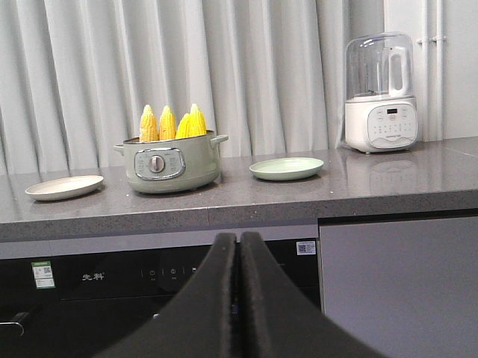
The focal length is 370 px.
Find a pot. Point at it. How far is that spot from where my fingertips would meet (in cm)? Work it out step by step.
Where the fingertips would meet: at (238, 259), depth ≈ 12.0 cm
Pot: at (181, 164), depth ≈ 89.1 cm
Forward = object depth − fingertip depth = 89.1 − 12.0 = 77.1 cm
Right of the fingertips ≈ -13.7 cm
Down from the fingertips ≈ -3.7 cm
Distance = √(forward² + right² + down²) = √(77.1² + (-13.7)² + (-3.7)²) = 78.4 cm
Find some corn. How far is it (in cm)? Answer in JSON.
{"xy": [166, 119], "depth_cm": 104.0}
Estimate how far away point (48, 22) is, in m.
1.32
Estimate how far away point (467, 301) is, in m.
0.78
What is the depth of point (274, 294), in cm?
6.9
